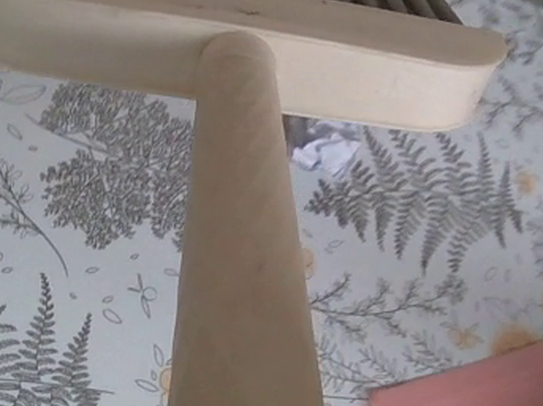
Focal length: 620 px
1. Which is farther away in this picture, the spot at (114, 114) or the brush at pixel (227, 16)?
spot at (114, 114)
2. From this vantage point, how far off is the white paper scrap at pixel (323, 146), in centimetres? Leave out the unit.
31.3
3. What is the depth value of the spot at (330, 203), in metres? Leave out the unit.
0.350
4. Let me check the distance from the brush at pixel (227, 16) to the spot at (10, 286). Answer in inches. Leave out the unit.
7.0
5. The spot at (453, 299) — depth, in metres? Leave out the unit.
0.368
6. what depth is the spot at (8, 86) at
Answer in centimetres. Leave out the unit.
29.1
